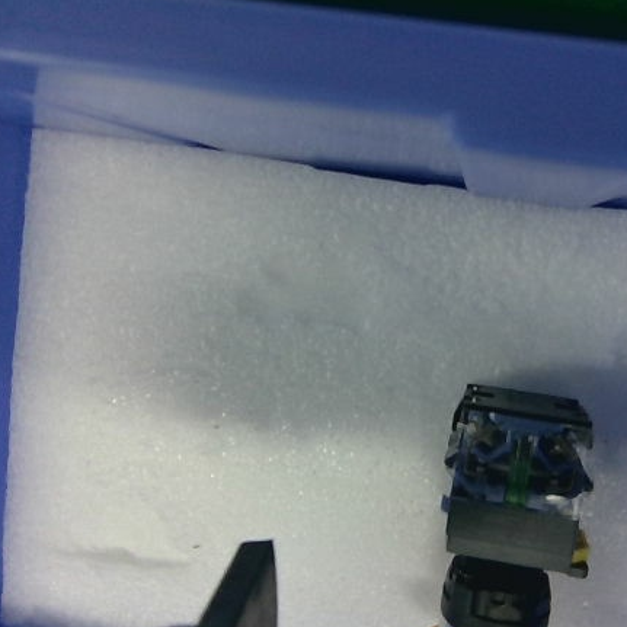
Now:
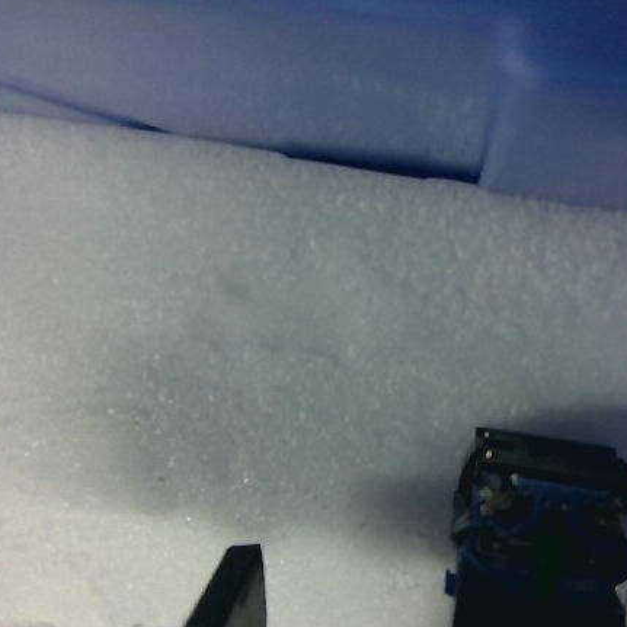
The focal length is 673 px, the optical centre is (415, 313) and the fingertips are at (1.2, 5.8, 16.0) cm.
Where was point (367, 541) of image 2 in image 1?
[380, 476]
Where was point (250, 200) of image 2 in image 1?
[286, 203]
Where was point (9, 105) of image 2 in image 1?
[94, 129]
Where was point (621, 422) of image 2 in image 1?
[583, 379]
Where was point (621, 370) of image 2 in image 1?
[583, 337]
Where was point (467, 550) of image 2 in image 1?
[456, 473]
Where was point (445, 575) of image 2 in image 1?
[442, 498]
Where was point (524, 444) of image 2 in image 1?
[503, 394]
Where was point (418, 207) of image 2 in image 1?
[420, 208]
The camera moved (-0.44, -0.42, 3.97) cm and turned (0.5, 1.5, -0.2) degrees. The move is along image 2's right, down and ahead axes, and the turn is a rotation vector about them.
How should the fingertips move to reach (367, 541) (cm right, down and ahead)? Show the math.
Same point in image 1: (380, 476)
Lens distortion: small
With the camera's turn undone = (380, 476) rotated by (-0.5, -1.5, 0.2) degrees = (362, 482)
Shift in y = 482 - 541 = -59 px
Pixels from centre = 482 - 313 = 169 px
Depth = (focal length * move down - pixels from centre * move ahead) / shift = (673 * (-0.42) - 169 * 3.97) / (-59) = (-282.66 - 670.93) / (-59) = -953.59 / (-59) = 16.2 cm
Right of the camera = (x - centre x) * depth / focal length = (367 - 415) * 16.2 / 673 = -1.2 cm
Down from the camera = (y - centre y) * depth / focal length = (541 - 313) * 16.2 / 673 = 5.5 cm
Offset = (right, down, depth) - fingertips = (-1.2, 5.5, 16.2) - (1.2, 5.8, 16.0) = (-2.4, -0.3, 0.2) cm
Between the fingers? maybe
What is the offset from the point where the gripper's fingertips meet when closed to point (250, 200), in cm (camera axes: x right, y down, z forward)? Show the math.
Same point in image 1: (286, 203)
Lens distortion: small
With the camera's turn undone = (286, 203) rotated by (-0.5, -1.5, 0.2) degrees = (268, 208)
Shift in x = 268 - 250 = 18 px
Pixels from centre = 268 - 415 = -147 px
Depth = (focal length * move right - pixels from centre * move ahead) / shift = (673 * (-0.44) - (-147) * 3.97) / 18 = (-296.12 - (-583.59)) / 18 = 287.47 / 18 = 16.0 cm
Right of the camera = (x - centre x) * depth / focal length = (250 - 415) * 16.0 / 673 = -3.9 cm
Down from the camera = (y - centre y) * depth / focal length = (200 - 313) * 16.0 / 673 = -2.7 cm
Offset = (right, down, depth) - fingertips = (-3.9, -2.7, 16.0) - (1.2, 5.8, 16.0) = (-5.1, -8.5, 0.0) cm
Between the fingers? no
